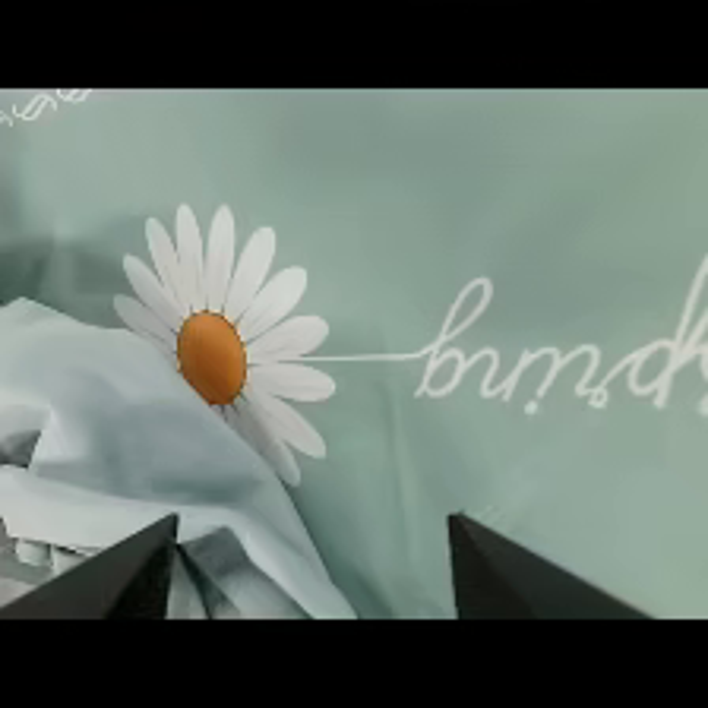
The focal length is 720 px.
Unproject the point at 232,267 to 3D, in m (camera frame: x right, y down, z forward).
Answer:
(-0.030, -0.050, 0.287)

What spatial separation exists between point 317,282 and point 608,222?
102 mm

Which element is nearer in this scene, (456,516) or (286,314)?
(456,516)

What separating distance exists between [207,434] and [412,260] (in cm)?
9.8

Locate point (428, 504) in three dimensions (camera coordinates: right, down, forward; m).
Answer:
(0.043, 0.040, 0.259)

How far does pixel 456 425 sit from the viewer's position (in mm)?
245

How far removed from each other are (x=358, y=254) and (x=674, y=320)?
102 mm

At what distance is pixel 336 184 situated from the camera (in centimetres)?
25.1

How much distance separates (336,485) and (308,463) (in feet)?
0.053

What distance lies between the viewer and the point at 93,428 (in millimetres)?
261

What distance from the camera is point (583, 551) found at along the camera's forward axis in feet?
0.749

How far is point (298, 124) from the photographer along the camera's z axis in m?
0.253

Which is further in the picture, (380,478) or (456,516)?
(380,478)

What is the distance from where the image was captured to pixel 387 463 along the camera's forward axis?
0.869ft

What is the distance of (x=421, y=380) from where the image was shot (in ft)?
0.814

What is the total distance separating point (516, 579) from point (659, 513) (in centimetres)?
8.5

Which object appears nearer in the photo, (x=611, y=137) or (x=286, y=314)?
(x=611, y=137)

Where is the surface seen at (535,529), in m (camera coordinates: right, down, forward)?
(0.075, 0.044, 0.237)

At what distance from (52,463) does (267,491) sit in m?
0.077

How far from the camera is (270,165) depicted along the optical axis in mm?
265

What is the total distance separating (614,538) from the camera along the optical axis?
0.726 ft
